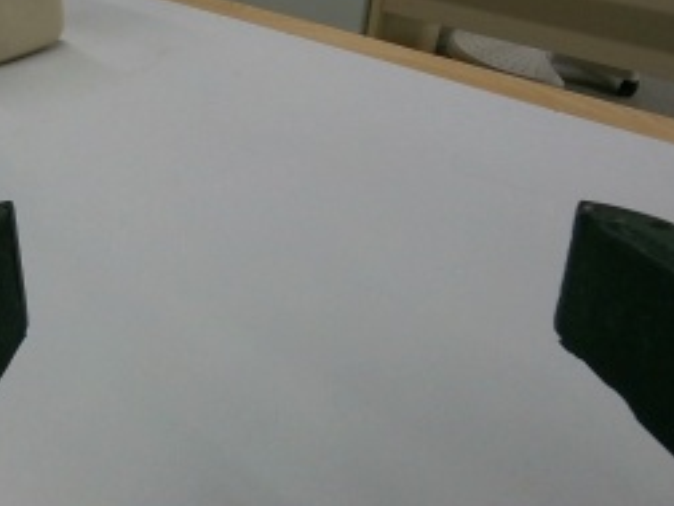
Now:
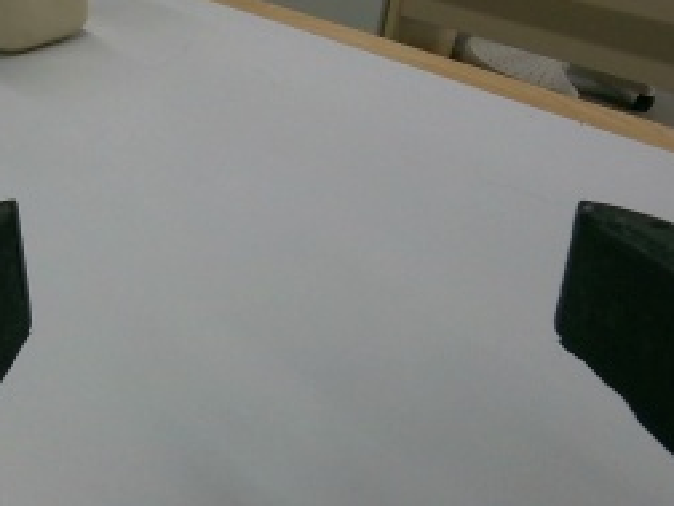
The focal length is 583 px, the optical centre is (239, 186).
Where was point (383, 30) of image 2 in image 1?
[366, 28]
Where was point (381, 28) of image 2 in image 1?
[364, 26]
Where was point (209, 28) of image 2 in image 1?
[189, 33]
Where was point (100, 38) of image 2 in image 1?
[78, 48]
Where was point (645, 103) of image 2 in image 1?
[630, 88]
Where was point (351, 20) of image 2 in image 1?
[333, 19]
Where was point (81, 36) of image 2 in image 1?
[58, 46]
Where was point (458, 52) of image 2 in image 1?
[442, 46]
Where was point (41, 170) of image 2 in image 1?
[21, 184]
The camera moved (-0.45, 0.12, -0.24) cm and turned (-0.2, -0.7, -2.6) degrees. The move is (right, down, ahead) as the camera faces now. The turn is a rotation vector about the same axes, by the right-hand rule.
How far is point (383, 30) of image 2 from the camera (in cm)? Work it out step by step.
Match in image 1: (366, 28)
Lens distortion: small
Corrected for the turn = (366, 28) rotated by (0.2, 0.7, 2.6) degrees = (381, 31)
Parallax in x = 381 - 383 = -2 px, too small to triangulate
Estimated depth ≈ 152.4 cm
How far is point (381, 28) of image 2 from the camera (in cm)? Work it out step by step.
Match in image 1: (364, 26)
Lens distortion: small
Corrected for the turn = (364, 26) rotated by (0.2, 0.7, 2.6) degrees = (379, 29)
Parallax in x = 379 - 381 = -2 px, too small to triangulate
Estimated depth ≈ 151.6 cm
